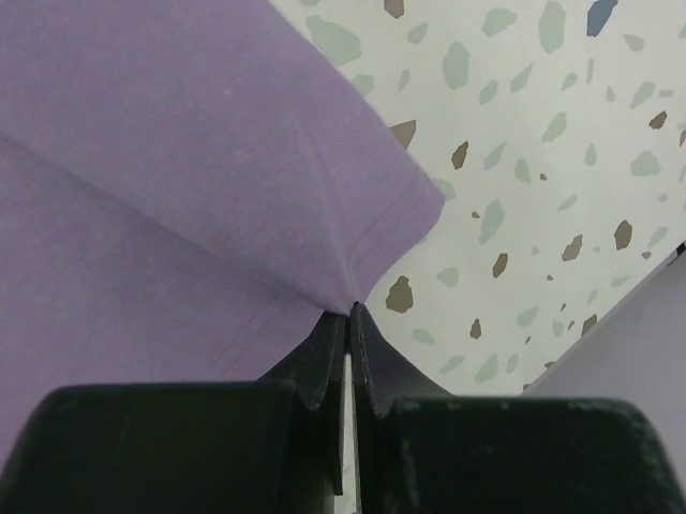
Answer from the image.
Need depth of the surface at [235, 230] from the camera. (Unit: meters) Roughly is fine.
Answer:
roughly 0.16 meters
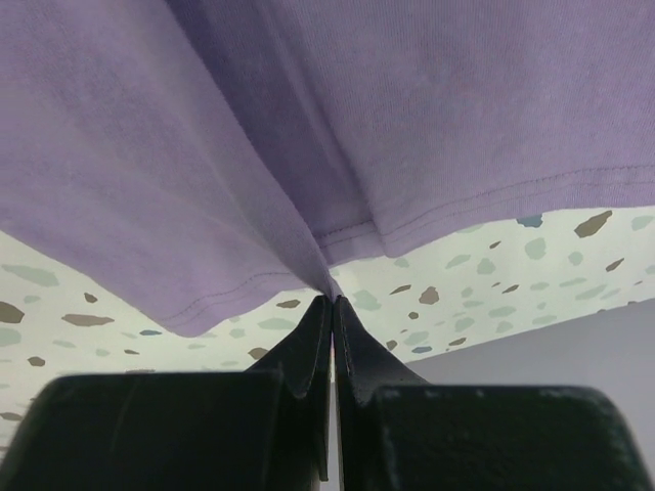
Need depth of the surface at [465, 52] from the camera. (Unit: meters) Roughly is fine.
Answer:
roughly 0.11 meters
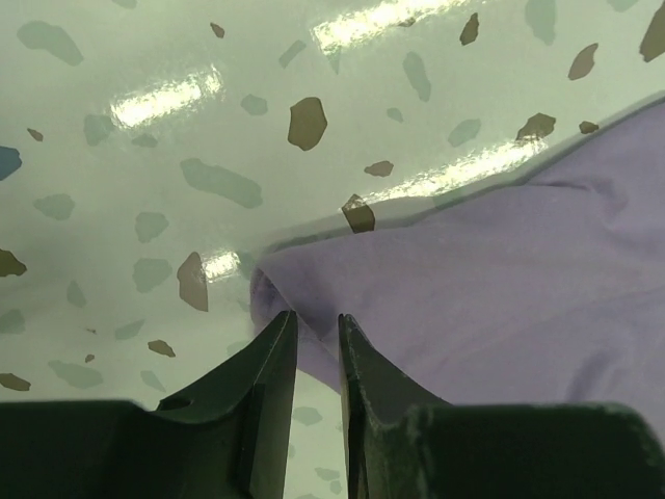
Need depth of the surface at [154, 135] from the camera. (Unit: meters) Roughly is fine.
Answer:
roughly 0.14 meters
